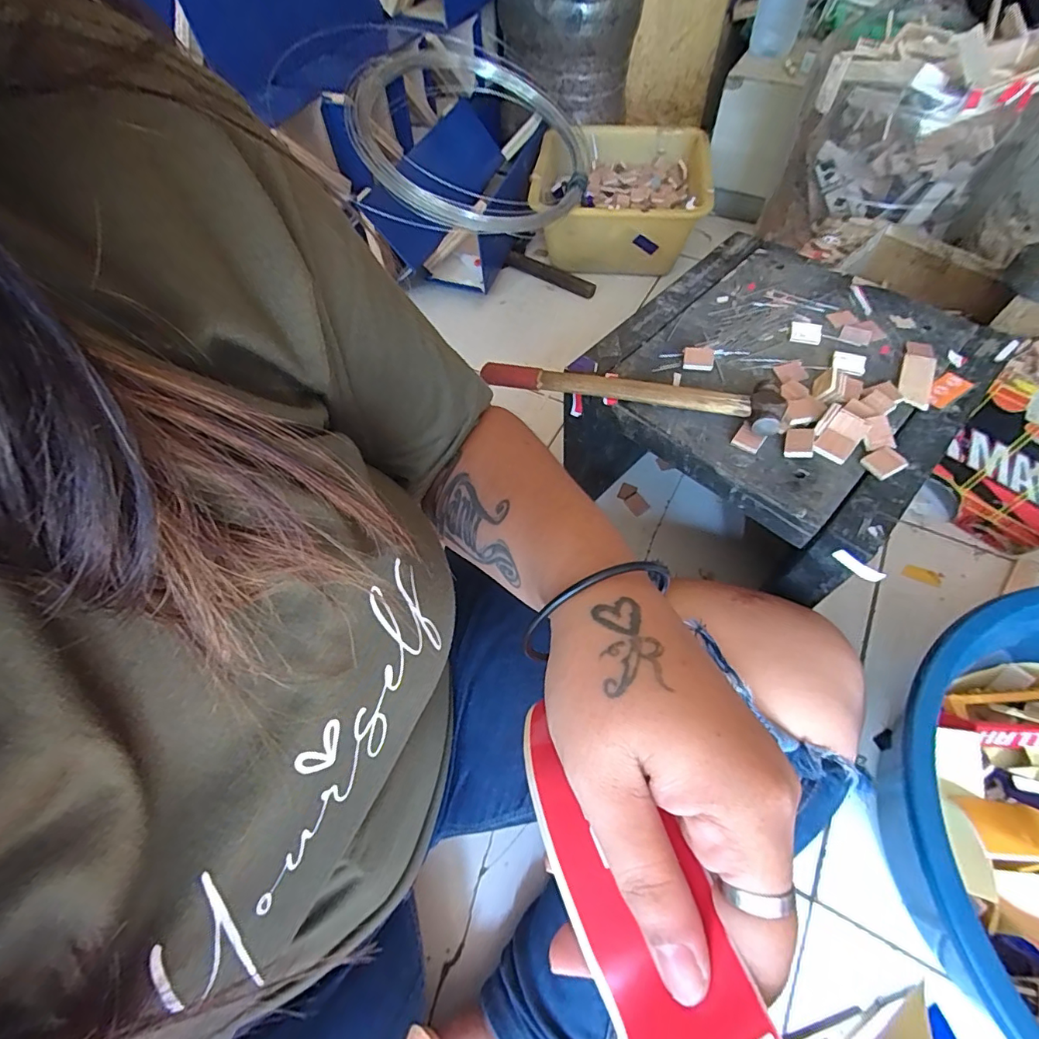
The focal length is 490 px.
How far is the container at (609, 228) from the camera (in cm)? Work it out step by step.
Edge pixels: (528, 200), (714, 200)
True size across the line of sight: about 31.6 cm
Size in pixels = 714 - 528 = 186 px
Depth = focal length * true size / size in pixels = 490 * 31.6 / 186 = 83.2 cm
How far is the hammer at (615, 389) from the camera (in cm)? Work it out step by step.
Edge pixels: (482, 378), (783, 405)
True size across the line of sight: about 24.9 cm
Size in pixels = sqrt((783 - 482)^2 + (405 - 378)^2) = 302 px
Depth = focal length * true size / size in pixels = 490 * 24.9 / 302 = 40.4 cm
